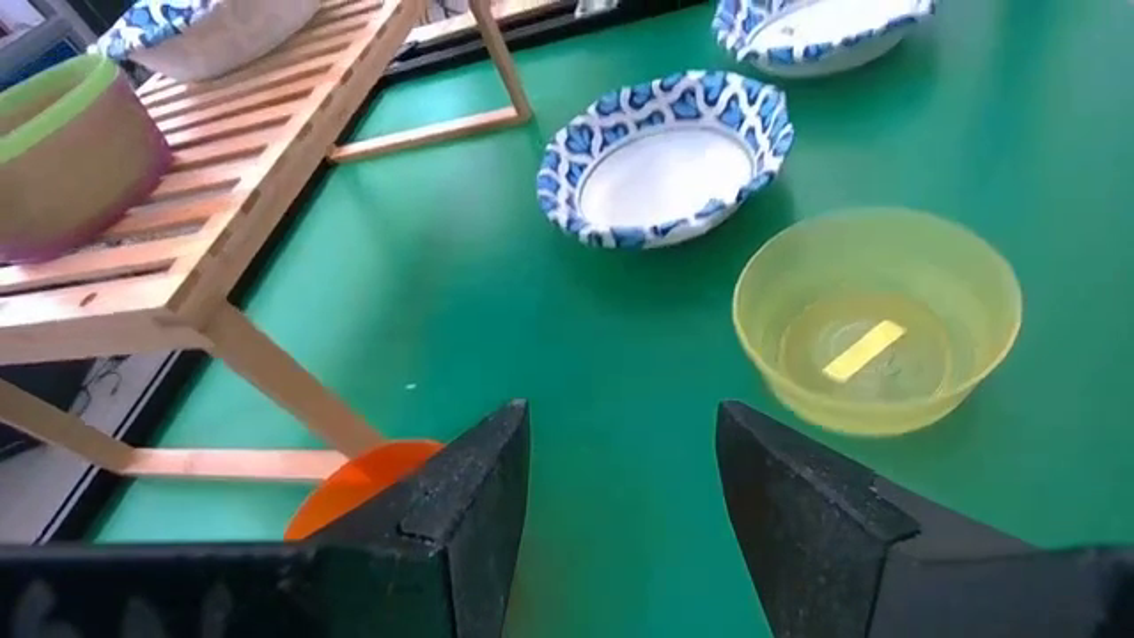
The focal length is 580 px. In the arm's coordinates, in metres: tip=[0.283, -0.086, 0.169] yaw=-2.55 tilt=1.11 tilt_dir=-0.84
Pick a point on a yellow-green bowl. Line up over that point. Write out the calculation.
Yellow-green bowl: pixel (879, 300)
Where the gripper would land: below the image
Gap right in the image ≈ 0.117 m
Gap up in the image ≈ 0.160 m
Image right, in the arm's axes = (cos(yaw), sin(yaw)) = (cos(-2.55), sin(-2.55)) = (-0.830, -0.558)
Image up, in the arm's axes = (-sin(yaw), cos(yaw)) = (0.558, -0.830)
Move = gap right × image right + gap up × image up = 0.117 × (-0.830, -0.558) + 0.160 × (0.558, -0.830) = (-0.008, -0.198) m
New position = tip + move = (0.283, -0.086) + (-0.008, -0.198) = (0.275, -0.284) m
Length of the move = √((-0.008)² + (-0.198)²) = 0.198 m
Already lined up (within 0.02 m)? 0.198 ≥ 0.02, so no
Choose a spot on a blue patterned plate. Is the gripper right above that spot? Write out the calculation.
Blue patterned plate: pixel (675, 147)
Where the gripper would land: below the image
Gap right in the image ≈ 0.032 m
Gap up in the image ≈ 0.361 m
Image right, in the arm's axes = (cos(yaw), sin(yaw)) = (cos(-2.55), sin(-2.55)) = (-0.830, -0.558)
Image up, in the arm's axes = (-sin(yaw), cos(yaw)) = (0.558, -0.830)
Move = gap right × image right + gap up × image up = 0.032 × (-0.830, -0.558) + 0.361 × (0.558, -0.830) = (0.175, -0.317) m
New position = tip + move = (0.283, -0.086) + (0.175, -0.317) = (0.458, -0.403) m
Length of the move = √(0.175² + (-0.317)²) = 0.362 m
Lined up (within 0.02 m)? 0.362 ≥ 0.02, so no
